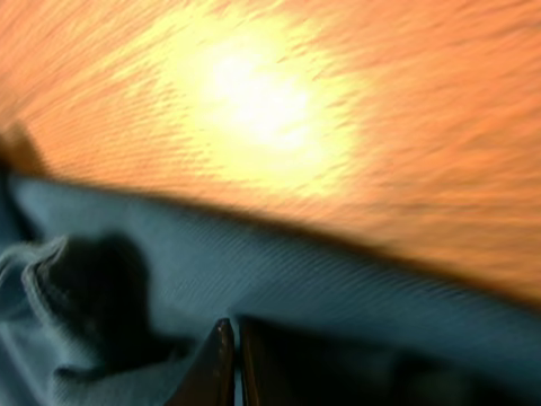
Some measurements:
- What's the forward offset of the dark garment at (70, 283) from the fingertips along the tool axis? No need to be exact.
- 2 centimetres from the fingertips.
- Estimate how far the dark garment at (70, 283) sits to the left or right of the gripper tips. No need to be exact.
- Estimate: 6 centimetres left.
